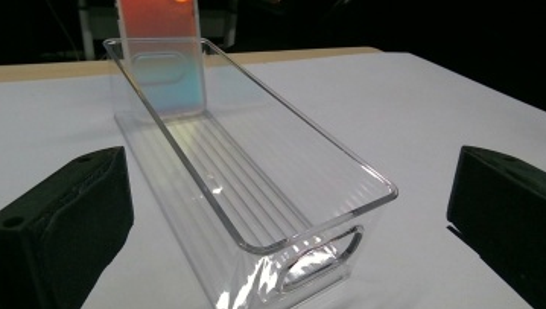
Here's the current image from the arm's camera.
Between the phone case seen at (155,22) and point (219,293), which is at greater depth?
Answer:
The phone case seen at (155,22).
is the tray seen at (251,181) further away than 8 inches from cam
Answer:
Yes.
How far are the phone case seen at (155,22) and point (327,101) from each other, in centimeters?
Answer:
23.6 centimeters.
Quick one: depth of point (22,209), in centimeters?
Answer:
6.0 centimeters.
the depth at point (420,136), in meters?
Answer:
0.409 meters.
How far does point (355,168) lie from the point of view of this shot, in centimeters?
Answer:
20.2 centimeters.
